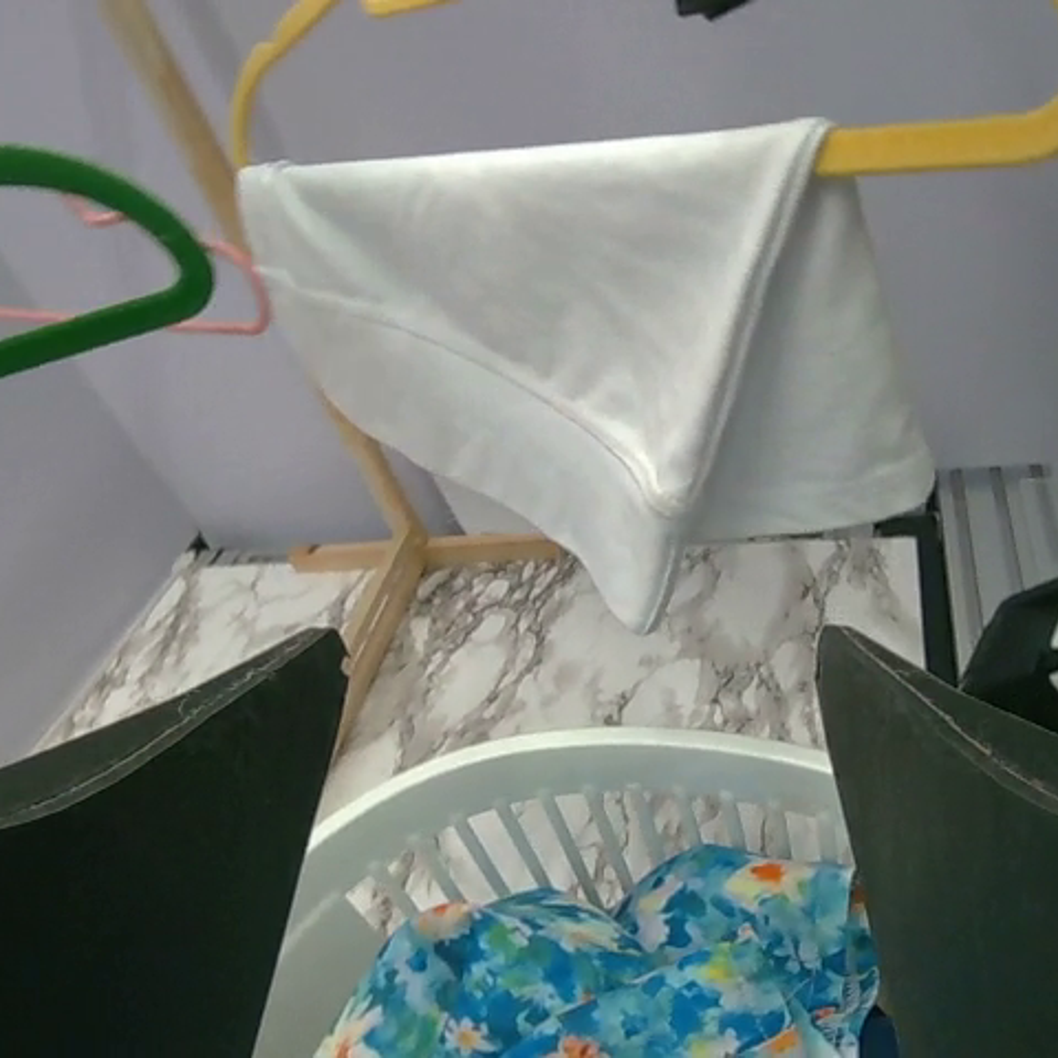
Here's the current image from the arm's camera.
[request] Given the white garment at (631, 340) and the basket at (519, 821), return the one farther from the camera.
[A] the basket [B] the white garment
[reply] [A] the basket
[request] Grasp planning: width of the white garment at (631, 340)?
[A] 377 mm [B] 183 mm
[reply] [B] 183 mm
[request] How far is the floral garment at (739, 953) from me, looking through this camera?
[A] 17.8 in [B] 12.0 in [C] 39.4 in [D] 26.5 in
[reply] [B] 12.0 in
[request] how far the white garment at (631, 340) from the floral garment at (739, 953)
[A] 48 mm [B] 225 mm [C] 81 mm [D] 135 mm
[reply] [B] 225 mm
